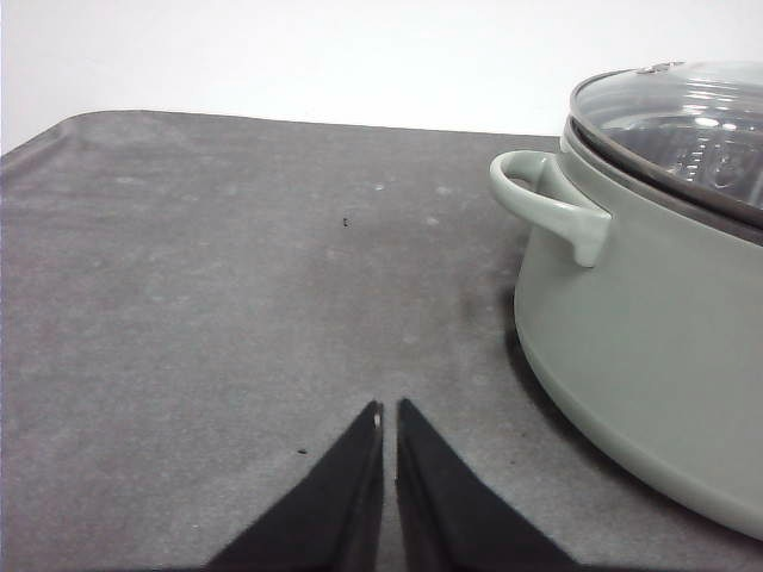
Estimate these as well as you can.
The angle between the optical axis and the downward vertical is 57 deg.
